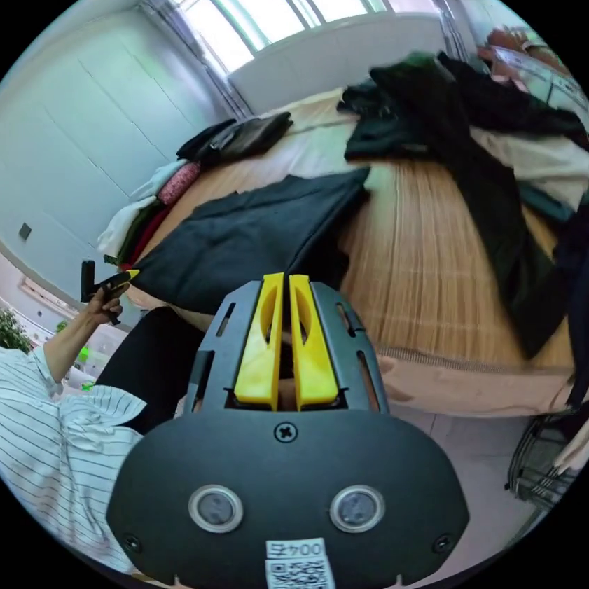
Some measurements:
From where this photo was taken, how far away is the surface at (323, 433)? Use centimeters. 4.6 centimeters
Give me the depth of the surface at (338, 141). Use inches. 18.4 inches
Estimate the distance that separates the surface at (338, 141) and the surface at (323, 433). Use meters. 0.660 meters
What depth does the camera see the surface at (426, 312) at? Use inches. 7.4 inches
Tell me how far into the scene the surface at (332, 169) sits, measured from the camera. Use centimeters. 40.3 centimeters
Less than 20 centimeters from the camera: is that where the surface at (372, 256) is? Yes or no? no
